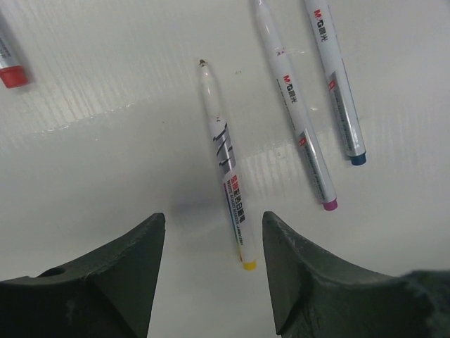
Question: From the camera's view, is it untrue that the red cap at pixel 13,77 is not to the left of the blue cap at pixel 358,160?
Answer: yes

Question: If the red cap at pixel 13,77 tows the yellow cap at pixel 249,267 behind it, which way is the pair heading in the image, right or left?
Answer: left

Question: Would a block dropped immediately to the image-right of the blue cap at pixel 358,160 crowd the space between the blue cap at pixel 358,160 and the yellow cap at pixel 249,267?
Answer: no

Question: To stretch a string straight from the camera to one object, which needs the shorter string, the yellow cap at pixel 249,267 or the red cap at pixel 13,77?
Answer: the red cap

